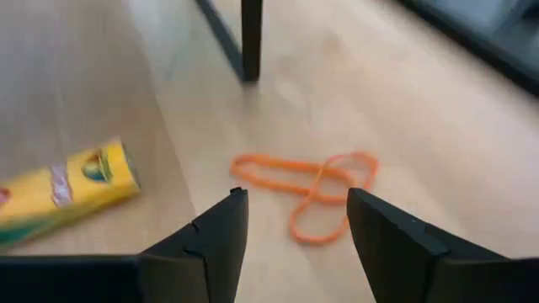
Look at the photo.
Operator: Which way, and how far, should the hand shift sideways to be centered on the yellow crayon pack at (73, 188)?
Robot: 118 mm to the left
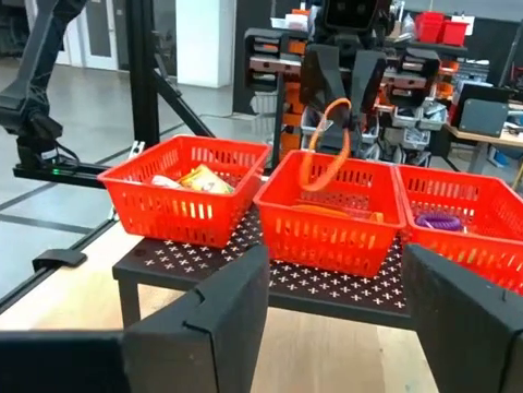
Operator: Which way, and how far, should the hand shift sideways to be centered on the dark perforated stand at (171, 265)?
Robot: 111 mm to the left
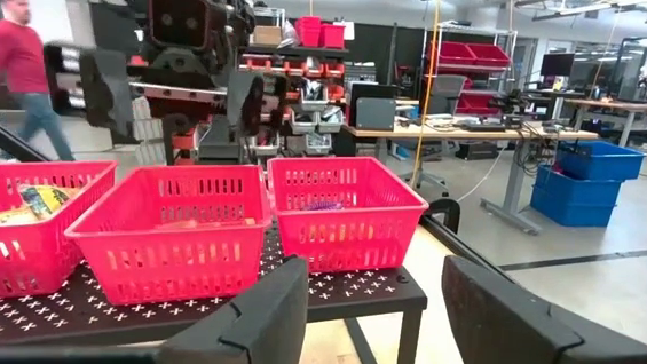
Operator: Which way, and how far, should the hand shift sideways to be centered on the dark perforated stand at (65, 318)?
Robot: 177 mm to the left
